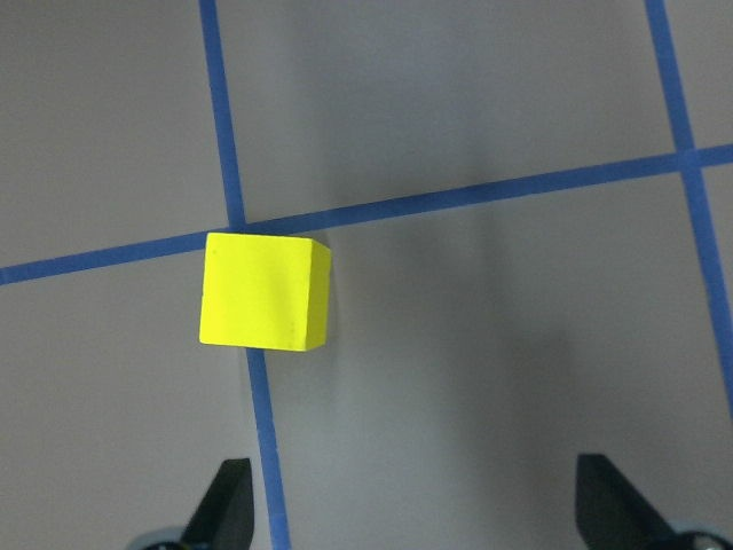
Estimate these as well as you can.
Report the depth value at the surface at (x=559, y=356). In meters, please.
roughly 0.281 metres
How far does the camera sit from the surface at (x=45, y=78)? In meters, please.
roughly 0.314 metres
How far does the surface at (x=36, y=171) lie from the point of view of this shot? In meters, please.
roughly 0.314 metres
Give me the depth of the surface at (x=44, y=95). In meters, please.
roughly 0.314 metres
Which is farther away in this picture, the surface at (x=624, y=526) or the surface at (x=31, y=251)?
the surface at (x=31, y=251)
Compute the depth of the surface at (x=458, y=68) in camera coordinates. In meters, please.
roughly 0.288 metres
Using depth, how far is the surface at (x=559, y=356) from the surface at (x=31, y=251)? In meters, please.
roughly 0.306 metres
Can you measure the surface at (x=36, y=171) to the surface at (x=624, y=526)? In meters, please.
roughly 0.342 metres
